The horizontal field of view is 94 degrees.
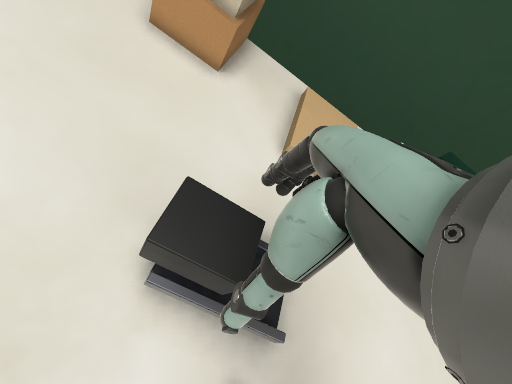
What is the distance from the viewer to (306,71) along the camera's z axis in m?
1.030

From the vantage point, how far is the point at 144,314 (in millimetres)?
260

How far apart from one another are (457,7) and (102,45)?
1024 millimetres

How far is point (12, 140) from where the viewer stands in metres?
0.272

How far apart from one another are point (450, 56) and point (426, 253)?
3.773 feet

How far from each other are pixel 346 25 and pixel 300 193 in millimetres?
1034

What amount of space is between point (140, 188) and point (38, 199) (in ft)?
0.336

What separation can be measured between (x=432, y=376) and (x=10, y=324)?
2.009ft

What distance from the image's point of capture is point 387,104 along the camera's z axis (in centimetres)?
103.7

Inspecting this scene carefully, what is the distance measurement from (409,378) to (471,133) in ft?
3.536

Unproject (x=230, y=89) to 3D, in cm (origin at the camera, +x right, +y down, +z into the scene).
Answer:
(-5.5, -21.9, 51.1)

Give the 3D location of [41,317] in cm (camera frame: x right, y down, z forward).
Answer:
(-19.8, 11.6, 22.1)

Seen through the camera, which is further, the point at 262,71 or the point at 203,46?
the point at 262,71

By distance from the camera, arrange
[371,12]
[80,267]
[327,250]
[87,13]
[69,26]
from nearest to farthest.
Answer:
1. [327,250]
2. [80,267]
3. [69,26]
4. [87,13]
5. [371,12]

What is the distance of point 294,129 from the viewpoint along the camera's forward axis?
0.513 metres

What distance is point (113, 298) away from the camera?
0.253 metres

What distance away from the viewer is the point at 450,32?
0.807 m

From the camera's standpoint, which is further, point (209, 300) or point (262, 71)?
point (262, 71)

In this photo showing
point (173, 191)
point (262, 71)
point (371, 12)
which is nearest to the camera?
point (173, 191)

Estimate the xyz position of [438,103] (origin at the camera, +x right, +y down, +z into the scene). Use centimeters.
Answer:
(74.7, -36.2, 97.8)

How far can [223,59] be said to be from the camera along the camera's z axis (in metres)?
0.495

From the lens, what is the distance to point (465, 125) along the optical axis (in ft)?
3.316

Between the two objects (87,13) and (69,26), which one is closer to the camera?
(69,26)
